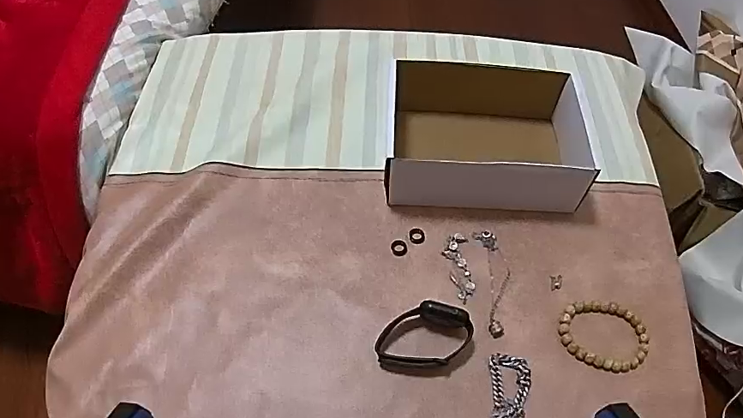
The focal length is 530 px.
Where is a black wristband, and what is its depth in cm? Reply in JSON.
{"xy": [435, 315], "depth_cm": 40.3}
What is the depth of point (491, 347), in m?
0.42
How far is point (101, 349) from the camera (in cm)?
40.8
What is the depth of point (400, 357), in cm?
40.1
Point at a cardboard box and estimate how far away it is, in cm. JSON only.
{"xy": [478, 137], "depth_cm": 51.3}
